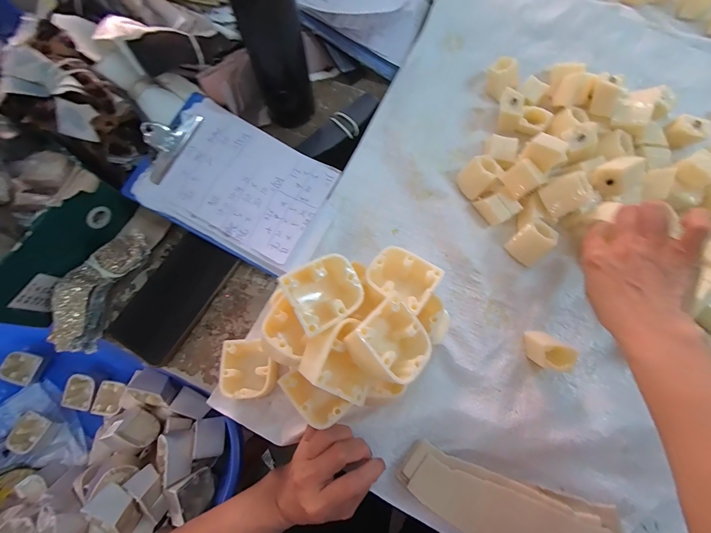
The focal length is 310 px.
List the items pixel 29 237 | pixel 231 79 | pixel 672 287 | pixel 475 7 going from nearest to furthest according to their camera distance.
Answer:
1. pixel 672 287
2. pixel 29 237
3. pixel 231 79
4. pixel 475 7

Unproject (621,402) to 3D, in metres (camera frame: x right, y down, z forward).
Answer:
(0.274, 0.140, 0.322)

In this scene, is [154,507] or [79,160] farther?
[154,507]

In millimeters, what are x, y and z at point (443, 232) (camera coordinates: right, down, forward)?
(106, -41, 379)

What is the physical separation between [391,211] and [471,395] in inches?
8.81

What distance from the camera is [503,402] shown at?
1.043ft

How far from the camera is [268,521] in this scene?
30.4 cm

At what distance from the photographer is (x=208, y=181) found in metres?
0.361

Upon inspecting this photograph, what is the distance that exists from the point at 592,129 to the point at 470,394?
339mm

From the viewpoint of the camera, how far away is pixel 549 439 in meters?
0.306

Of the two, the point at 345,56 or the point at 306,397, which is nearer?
the point at 306,397

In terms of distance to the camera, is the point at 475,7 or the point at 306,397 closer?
the point at 306,397

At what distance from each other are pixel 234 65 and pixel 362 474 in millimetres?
448

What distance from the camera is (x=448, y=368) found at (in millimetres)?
333

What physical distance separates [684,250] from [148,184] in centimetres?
51.4

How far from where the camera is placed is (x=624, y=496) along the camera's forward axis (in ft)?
0.991

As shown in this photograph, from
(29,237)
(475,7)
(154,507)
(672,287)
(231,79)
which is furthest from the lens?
(475,7)

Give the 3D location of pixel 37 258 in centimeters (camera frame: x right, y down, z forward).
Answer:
(-30.8, -0.8, 30.4)

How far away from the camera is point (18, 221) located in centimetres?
31.5

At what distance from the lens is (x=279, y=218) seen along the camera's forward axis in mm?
366

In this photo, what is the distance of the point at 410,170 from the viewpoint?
0.399m

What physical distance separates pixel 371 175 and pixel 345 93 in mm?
147
